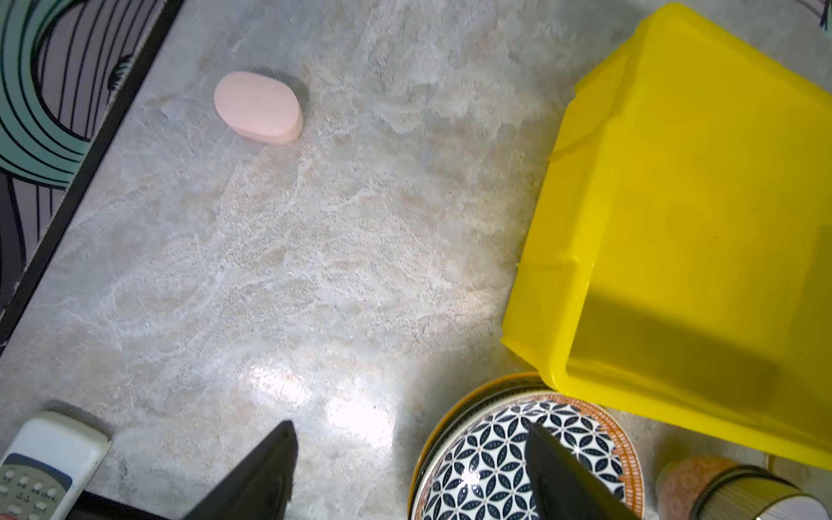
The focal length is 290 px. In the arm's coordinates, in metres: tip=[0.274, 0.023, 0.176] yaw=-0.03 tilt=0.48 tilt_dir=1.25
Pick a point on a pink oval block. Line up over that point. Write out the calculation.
Pink oval block: pixel (257, 107)
Spot straight below the gripper: (379, 327)
Offset right in the picture ≈ -0.090 m
Offset up in the picture ≈ 0.160 m
Picture right, in the arm's axes = (cos(yaw), sin(yaw)) = (cos(-0.03), sin(-0.03)) = (1.000, -0.030)
Picture up, in the arm's axes = (-sin(yaw), cos(yaw)) = (0.030, 1.000)
Move = offset right × picture right + offset up × picture up = -0.090 × (1.000, -0.030) + 0.160 × (0.030, 1.000) = (-0.085, 0.163) m
Target = tip + move = (0.274, 0.023) + (-0.085, 0.163) = (0.189, 0.186) m
Distance to move = √((-0.085)² + 0.163²) = 0.184 m
Lined up to begin with (within 0.02 m)? 0.184 ≥ 0.02, so no
